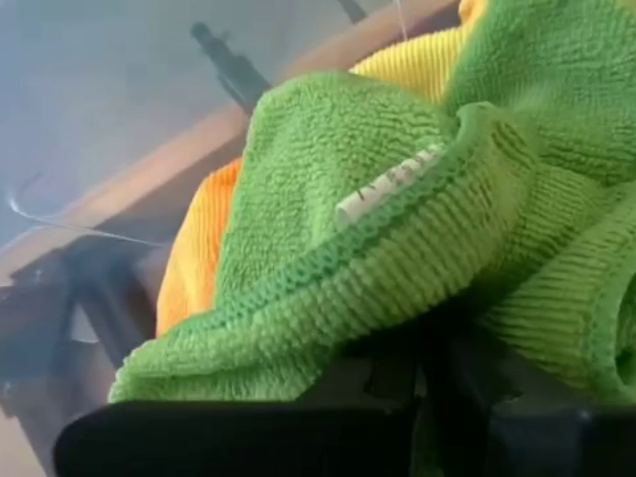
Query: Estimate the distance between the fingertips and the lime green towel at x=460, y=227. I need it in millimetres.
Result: About 39 millimetres from the lime green towel at x=460, y=227.
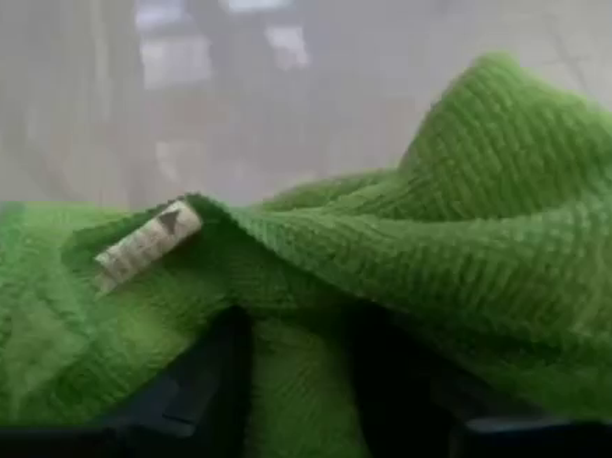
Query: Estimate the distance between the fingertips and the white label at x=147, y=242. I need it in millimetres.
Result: About 42 millimetres from the white label at x=147, y=242.
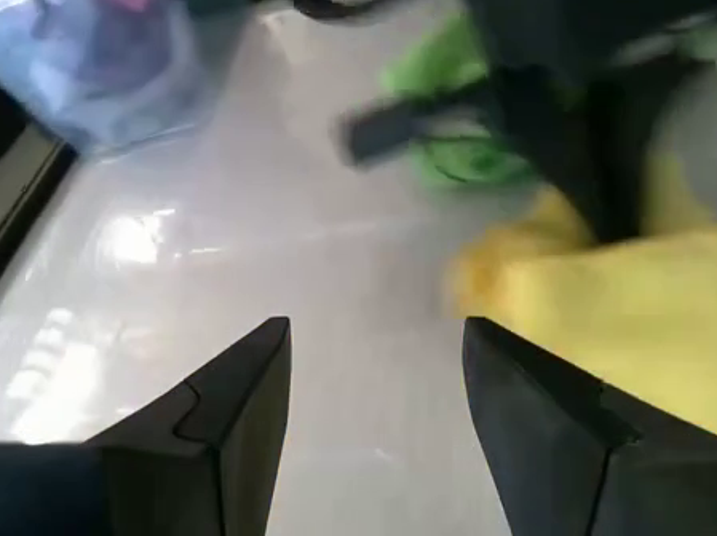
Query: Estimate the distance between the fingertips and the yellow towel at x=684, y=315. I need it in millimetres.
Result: About 130 millimetres from the yellow towel at x=684, y=315.
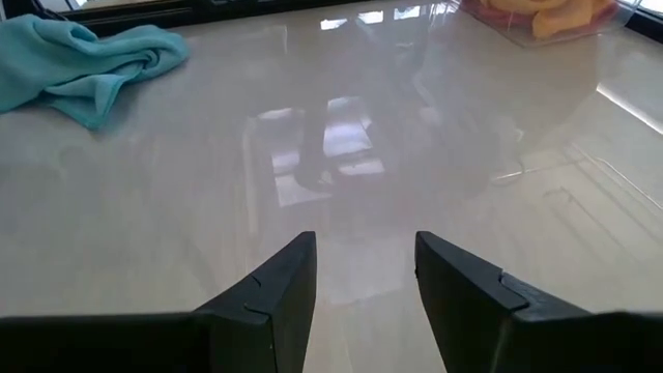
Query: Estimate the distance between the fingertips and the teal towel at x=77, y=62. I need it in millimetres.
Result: About 388 millimetres from the teal towel at x=77, y=62.
